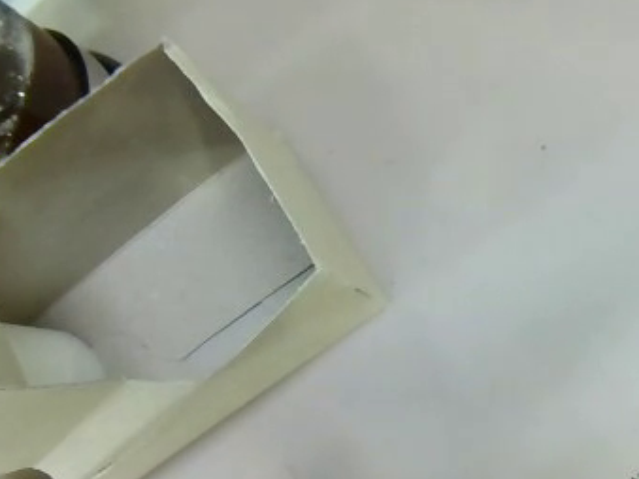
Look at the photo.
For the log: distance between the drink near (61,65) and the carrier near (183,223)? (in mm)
81 millimetres.
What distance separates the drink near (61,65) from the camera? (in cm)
24.9 centimetres.
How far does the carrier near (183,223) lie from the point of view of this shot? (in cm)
27.6 centimetres.
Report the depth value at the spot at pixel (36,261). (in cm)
24.9 centimetres.
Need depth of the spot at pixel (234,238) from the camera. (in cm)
26.8 centimetres.
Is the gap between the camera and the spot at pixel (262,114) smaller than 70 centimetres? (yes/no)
Yes.
